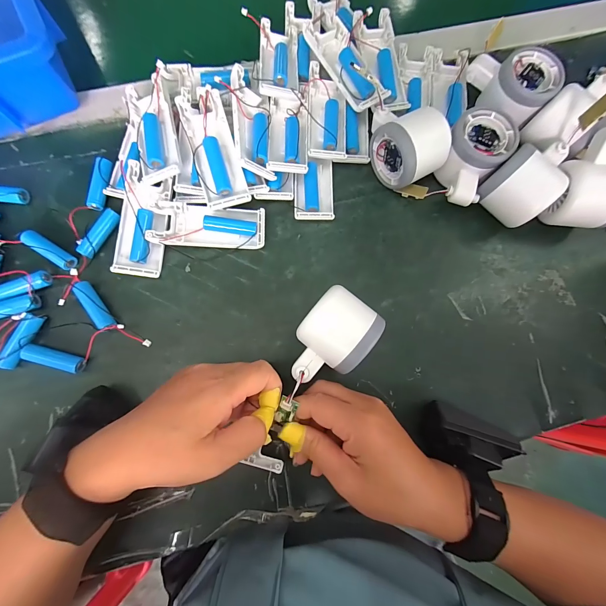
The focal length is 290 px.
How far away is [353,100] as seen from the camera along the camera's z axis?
294 mm

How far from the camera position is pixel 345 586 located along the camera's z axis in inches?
8.61

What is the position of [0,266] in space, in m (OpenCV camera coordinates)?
(-0.275, -0.033, 0.265)

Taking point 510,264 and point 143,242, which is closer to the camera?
point 143,242

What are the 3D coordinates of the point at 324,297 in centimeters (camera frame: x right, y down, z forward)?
(1.7, -0.4, 23.2)

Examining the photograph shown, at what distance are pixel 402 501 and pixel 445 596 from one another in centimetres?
8.5

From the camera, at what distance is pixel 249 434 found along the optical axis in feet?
0.659

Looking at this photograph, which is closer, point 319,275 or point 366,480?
point 366,480

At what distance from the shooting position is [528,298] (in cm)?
29.4

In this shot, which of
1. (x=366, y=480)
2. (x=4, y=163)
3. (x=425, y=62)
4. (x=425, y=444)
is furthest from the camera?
(x=425, y=62)

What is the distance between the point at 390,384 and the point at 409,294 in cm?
9.0

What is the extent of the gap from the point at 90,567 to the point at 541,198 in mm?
496

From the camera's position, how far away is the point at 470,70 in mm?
303

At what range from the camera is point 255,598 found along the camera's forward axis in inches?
8.37

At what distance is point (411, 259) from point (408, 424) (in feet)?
0.519

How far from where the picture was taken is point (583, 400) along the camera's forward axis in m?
0.277

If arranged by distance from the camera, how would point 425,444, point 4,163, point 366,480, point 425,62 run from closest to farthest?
point 366,480 → point 425,444 → point 4,163 → point 425,62

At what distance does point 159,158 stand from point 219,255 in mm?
99

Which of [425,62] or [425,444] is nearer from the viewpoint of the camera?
[425,444]

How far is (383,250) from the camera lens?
0.296 m

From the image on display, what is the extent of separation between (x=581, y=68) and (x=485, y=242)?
0.260 meters

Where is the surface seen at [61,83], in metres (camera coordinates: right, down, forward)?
(-0.222, -0.201, 0.268)

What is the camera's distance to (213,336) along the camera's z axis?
275mm
